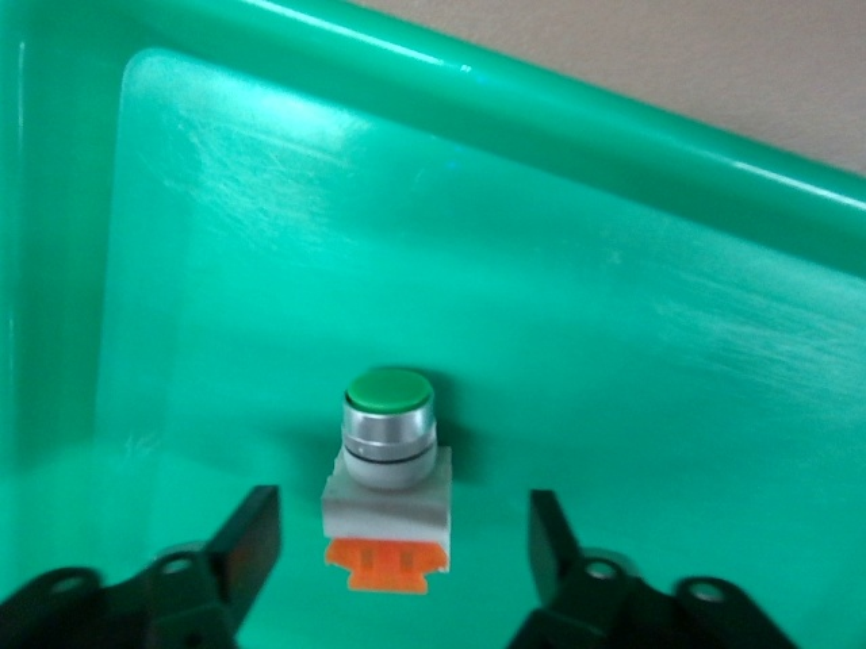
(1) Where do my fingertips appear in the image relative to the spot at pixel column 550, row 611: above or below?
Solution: above
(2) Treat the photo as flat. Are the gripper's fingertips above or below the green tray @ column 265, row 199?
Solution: below
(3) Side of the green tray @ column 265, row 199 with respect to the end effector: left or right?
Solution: left
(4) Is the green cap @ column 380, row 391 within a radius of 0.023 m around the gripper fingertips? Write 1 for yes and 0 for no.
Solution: 0
